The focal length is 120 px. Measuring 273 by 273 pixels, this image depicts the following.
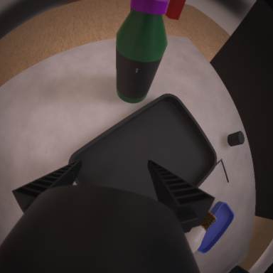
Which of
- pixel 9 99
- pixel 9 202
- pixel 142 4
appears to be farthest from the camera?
pixel 9 99

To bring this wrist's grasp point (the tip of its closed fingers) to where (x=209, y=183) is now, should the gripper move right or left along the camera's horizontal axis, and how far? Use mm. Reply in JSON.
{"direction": "right", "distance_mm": 157}

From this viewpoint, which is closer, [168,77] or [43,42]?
[168,77]

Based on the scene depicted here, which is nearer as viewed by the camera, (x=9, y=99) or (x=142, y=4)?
(x=142, y=4)

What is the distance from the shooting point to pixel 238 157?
0.202m

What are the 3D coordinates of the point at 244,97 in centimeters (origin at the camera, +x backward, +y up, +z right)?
(-35.0, 16.2, 46.4)

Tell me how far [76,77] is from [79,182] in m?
0.180

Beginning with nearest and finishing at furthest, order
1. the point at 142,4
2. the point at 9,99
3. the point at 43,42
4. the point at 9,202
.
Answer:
the point at 142,4 < the point at 9,202 < the point at 9,99 < the point at 43,42

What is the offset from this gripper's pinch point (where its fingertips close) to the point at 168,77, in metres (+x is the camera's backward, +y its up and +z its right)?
(-0.084, 0.142, 0.087)

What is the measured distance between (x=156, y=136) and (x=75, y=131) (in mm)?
121

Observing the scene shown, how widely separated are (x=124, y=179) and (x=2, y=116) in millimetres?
291

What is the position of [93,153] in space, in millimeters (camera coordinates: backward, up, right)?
(-159, -24, -59)

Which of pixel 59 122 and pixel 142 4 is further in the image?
pixel 59 122

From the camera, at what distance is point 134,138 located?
0.172 meters

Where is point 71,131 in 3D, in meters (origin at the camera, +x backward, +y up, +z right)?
(-0.163, 0.007, -0.097)

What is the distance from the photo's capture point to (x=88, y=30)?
120.8cm

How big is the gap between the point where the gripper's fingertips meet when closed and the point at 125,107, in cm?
9.5

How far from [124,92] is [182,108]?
9.5 centimetres

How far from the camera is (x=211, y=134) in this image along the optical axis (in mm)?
199

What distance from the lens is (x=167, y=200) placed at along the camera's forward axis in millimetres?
67

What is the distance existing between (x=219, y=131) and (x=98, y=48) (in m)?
0.305

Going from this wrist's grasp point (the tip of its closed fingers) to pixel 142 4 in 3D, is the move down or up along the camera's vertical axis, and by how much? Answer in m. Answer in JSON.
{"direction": "up", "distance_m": 0.125}

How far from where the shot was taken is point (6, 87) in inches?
6.12

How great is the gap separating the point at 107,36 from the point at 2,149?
1737 millimetres

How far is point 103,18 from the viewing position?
52.35 inches

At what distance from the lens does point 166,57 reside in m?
0.226

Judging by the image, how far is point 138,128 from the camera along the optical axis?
0.579ft
